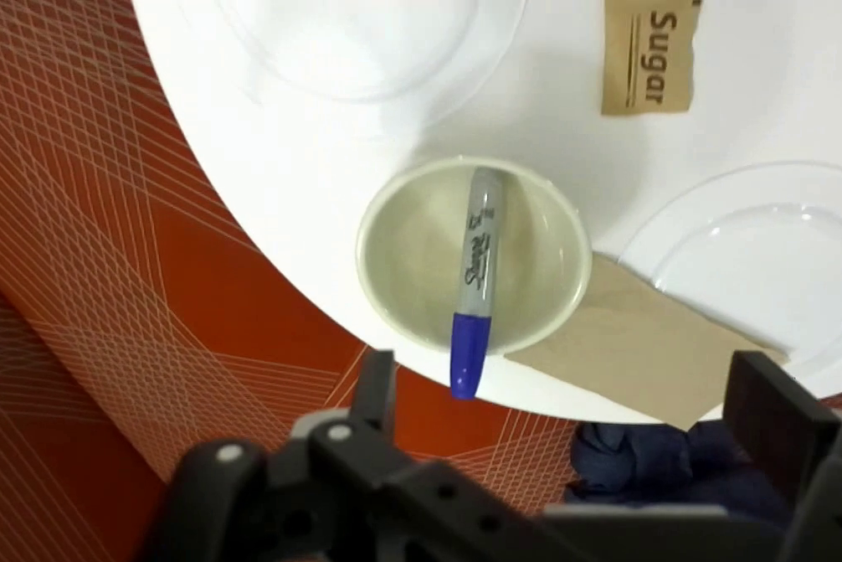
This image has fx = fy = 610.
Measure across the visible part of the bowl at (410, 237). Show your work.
Physical size ≈ 12.9 cm
Opposite edges: (356, 247), (591, 262)
Size in the image = √((591 − 356)² + (262 − 247)²) = 235 px
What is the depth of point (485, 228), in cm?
35.1
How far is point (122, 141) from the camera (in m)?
0.640
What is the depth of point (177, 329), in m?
0.784
